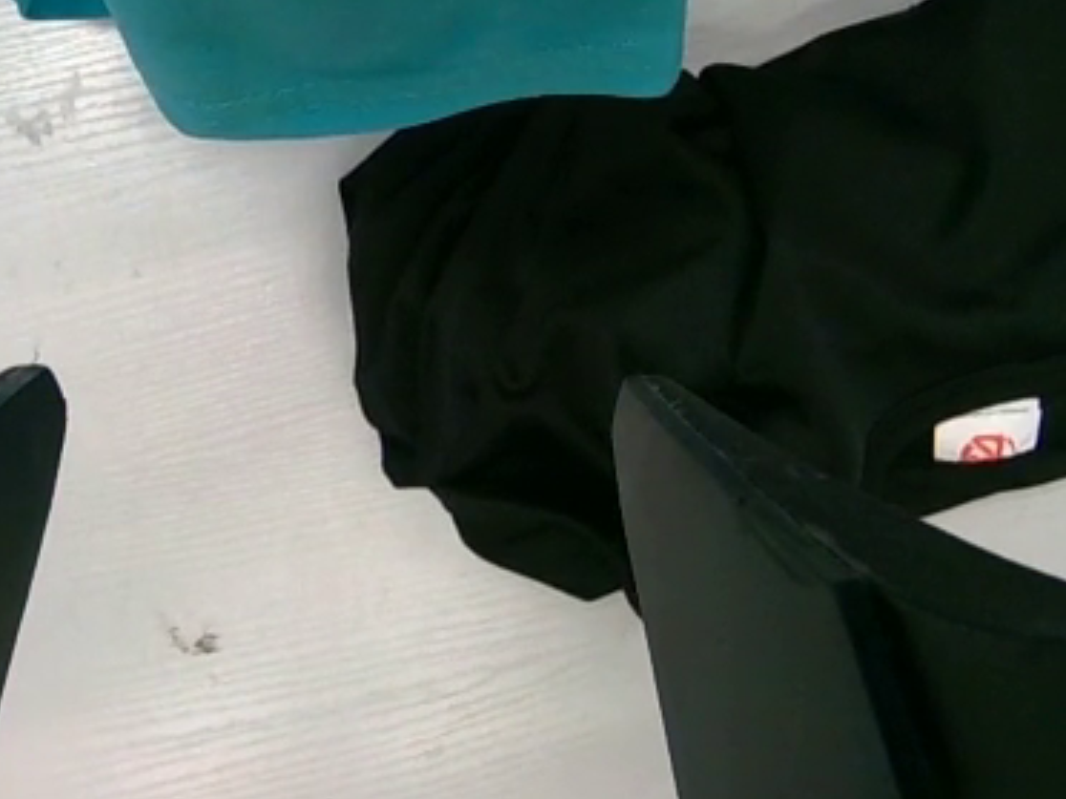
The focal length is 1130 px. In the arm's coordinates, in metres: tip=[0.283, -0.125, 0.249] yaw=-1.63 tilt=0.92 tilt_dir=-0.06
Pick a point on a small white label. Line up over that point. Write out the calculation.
Small white label: pixel (998, 433)
Going straight down, the gripper lands at: (357, 343)
Offset right in the picture ≈ 0.197 m
Offset up in the picture ≈ -0.026 m
Picture right, in the arm's axes = (cos(yaw), sin(yaw)) = (cos(-1.63), sin(-1.63)) = (-0.059, -0.998)
Picture up, in the arm's axes = (-sin(yaw), cos(yaw)) = (0.998, -0.059)
Move = offset right × picture right + offset up × picture up = 0.197 × (-0.059, -0.998) + (-0.026) × (0.998, -0.059) = (-0.038, -0.195) m
Target = tip + move = (0.283, -0.125) + (-0.038, -0.195) = (0.245, -0.320) m
Distance to move = √((-0.038)² + (-0.195)²) = 0.199 m
Lined up before moving (within 0.02 m)? 0.199 ≥ 0.02, so no
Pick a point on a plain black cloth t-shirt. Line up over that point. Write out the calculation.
Plain black cloth t-shirt: pixel (1010, 193)
Going straight down, the gripper lands at: (357, 343)
Offset right in the picture ≈ 0.192 m
Offset up in the picture ≈ 0.045 m
Picture right, in the arm's axes = (cos(yaw), sin(yaw)) = (cos(-1.63), sin(-1.63)) = (-0.059, -0.998)
Picture up, in the arm's axes = (-sin(yaw), cos(yaw)) = (0.998, -0.059)
Move = offset right × picture right + offset up × picture up = 0.192 × (-0.059, -0.998) + 0.045 × (0.998, -0.059) = (0.034, -0.194) m
Target = tip + move = (0.283, -0.125) + (0.034, -0.194) = (0.317, -0.319) m
Distance to move = √(0.034² + (-0.194)²) = 0.197 m
Lined up before moving (within 0.02 m)? 0.197 ≥ 0.02, so no
